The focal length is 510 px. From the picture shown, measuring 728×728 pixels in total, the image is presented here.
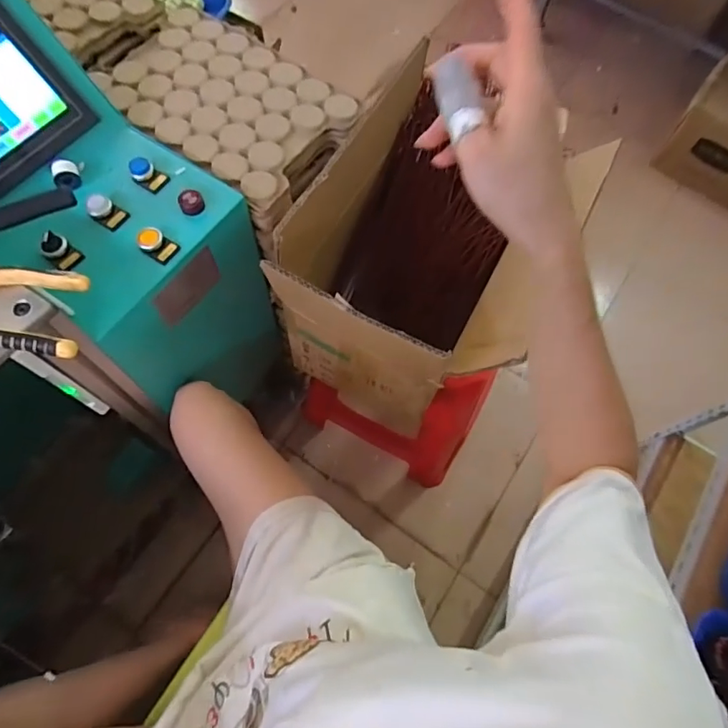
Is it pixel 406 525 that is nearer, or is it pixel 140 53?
pixel 140 53

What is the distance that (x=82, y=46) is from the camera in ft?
2.550

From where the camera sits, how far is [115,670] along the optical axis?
669 millimetres

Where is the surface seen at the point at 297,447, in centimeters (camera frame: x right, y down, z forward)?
(-16.6, 20.7, 126.1)

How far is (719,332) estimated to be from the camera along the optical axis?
5.281ft

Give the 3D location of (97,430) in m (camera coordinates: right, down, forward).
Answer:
(-0.620, 0.156, 1.180)

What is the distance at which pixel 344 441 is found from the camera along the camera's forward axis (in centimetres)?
125.2

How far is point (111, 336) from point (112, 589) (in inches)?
30.60

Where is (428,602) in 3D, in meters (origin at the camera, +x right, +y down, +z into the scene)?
(0.141, 0.519, 1.107)

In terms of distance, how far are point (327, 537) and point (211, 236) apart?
39.5 centimetres

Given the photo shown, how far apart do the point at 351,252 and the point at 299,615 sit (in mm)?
485

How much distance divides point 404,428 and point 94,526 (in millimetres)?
725

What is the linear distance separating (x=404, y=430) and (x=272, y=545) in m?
0.522

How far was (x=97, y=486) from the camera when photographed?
1.157m

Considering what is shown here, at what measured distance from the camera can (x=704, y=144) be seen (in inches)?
58.38

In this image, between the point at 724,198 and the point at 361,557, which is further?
the point at 724,198

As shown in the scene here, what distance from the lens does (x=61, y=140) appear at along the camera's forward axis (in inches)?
24.66

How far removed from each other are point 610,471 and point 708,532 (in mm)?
316

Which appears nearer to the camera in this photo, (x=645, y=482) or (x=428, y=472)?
(x=645, y=482)

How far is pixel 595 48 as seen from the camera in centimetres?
171.8

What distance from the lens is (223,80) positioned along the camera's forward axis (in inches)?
29.02

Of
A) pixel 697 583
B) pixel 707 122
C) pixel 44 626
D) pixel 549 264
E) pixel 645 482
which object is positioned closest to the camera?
pixel 549 264

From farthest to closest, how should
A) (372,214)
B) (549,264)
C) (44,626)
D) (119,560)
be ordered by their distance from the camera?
(119,560)
(44,626)
(372,214)
(549,264)
